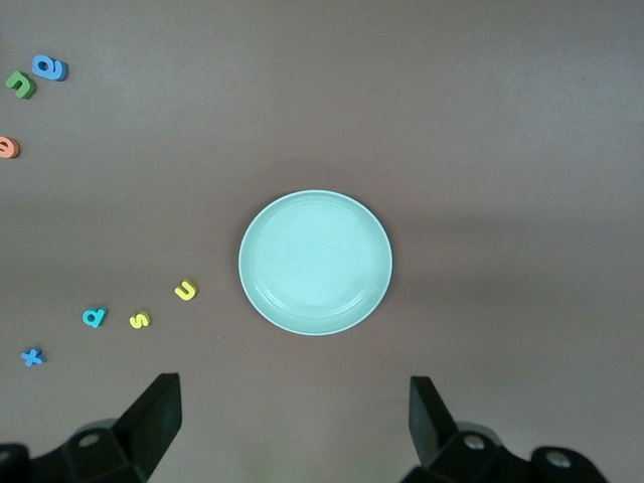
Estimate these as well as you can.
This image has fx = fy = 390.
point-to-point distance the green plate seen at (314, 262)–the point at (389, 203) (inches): 5
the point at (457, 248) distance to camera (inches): 21
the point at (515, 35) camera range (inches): 18
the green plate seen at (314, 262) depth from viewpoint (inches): 21
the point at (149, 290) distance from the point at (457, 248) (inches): 17
